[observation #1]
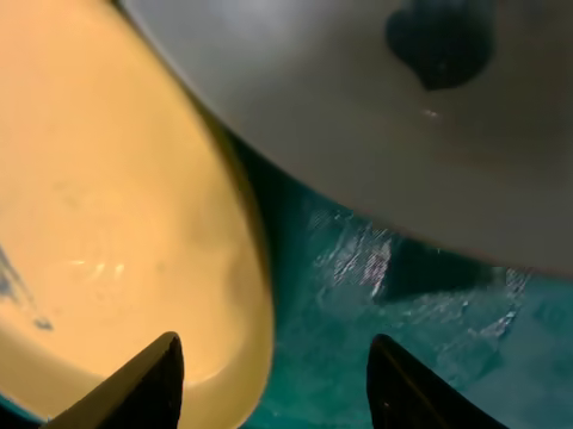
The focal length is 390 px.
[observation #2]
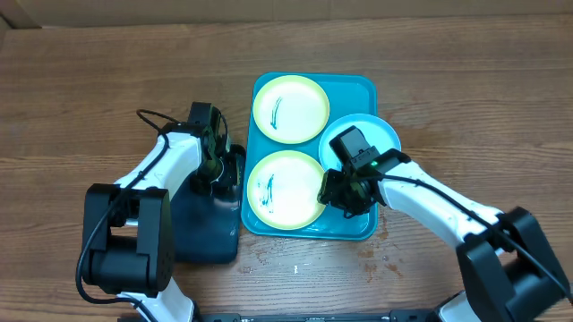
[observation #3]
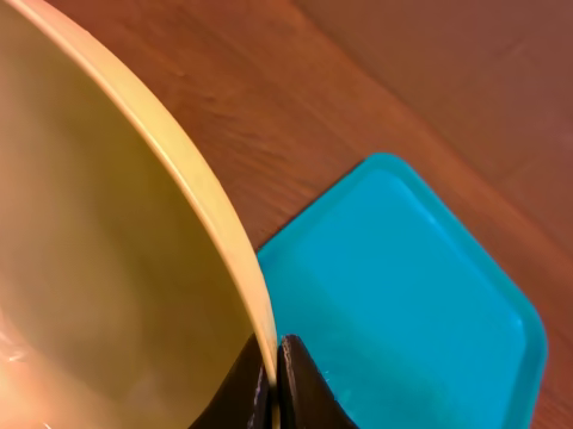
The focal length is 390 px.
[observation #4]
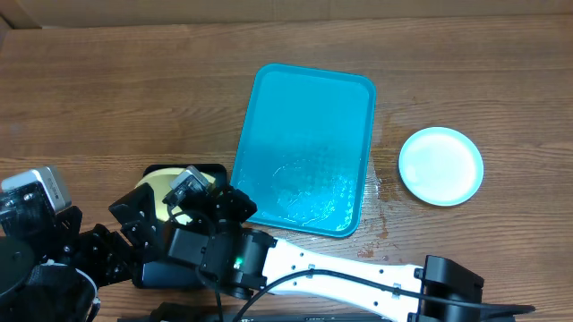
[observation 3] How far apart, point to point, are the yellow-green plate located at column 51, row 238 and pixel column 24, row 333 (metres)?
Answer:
0.043
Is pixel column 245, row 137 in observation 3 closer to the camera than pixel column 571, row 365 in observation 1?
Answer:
No.
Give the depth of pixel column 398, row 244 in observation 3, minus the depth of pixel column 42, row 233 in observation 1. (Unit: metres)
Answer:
0.292
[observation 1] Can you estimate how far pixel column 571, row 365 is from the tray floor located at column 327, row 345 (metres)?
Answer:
0.064
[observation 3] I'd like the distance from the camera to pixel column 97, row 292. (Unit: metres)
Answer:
0.109
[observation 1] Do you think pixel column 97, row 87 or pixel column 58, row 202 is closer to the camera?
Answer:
pixel column 97, row 87
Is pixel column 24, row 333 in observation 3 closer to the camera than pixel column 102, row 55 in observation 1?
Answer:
No.
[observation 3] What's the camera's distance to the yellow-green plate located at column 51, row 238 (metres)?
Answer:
0.104
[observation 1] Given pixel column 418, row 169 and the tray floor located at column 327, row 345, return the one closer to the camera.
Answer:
pixel column 418, row 169
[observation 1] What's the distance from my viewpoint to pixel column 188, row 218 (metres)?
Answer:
0.112
